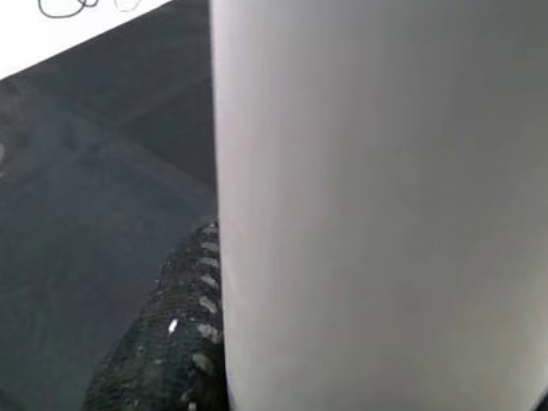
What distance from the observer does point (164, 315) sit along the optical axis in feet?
0.21

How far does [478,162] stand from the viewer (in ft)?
0.16

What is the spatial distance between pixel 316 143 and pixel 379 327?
0.075 ft

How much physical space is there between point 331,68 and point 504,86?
15 millimetres

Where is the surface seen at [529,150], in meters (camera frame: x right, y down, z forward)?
(0.023, -0.005, 0.047)

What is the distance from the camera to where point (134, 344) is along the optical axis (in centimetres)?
6.2

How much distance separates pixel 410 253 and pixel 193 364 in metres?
0.03

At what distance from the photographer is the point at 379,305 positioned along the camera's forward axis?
61 mm

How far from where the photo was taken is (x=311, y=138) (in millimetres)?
54

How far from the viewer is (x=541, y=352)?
0.06 meters

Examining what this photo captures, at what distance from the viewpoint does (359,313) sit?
62 mm

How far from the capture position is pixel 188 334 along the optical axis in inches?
2.45

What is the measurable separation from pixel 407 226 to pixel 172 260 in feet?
0.11

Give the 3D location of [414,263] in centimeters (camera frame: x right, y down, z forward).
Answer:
(1.5, 0.6, 5.6)

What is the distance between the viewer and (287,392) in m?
0.06

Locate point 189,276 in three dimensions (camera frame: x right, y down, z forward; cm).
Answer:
(-1.0, 0.9, 6.8)

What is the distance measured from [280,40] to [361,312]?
0.03 metres
